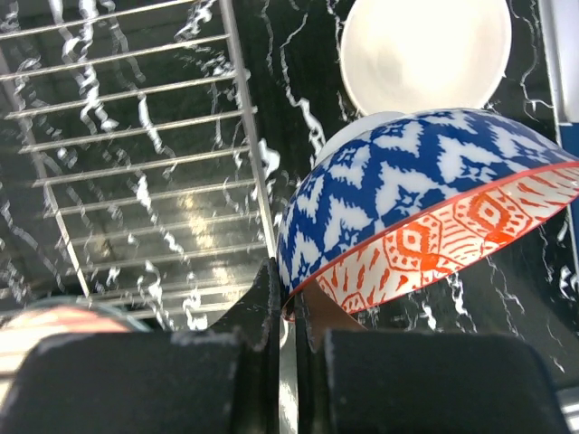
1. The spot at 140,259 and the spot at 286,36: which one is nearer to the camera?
The spot at 286,36 is the nearer one.
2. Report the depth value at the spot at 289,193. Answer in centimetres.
I'd estimate 34.4 centimeters.
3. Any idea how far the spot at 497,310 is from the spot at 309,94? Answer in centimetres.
It's about 29.8 centimeters.
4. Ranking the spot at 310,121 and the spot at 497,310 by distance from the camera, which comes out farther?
The farther one is the spot at 497,310.
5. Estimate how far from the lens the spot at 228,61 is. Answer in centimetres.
Approximately 30.9 centimeters.
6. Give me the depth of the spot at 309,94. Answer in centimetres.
Around 31.5 centimeters.
